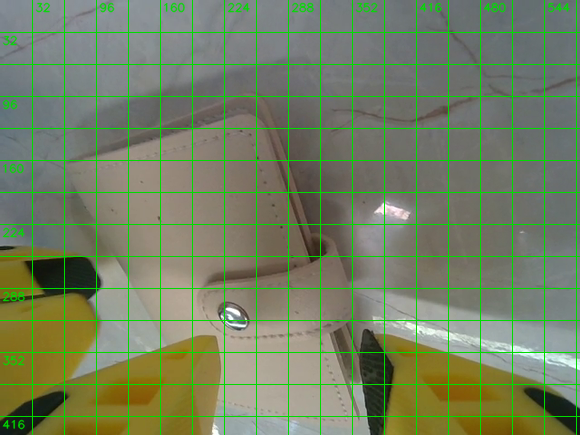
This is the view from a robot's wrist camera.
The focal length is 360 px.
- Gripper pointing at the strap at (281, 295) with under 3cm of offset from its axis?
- Yes.
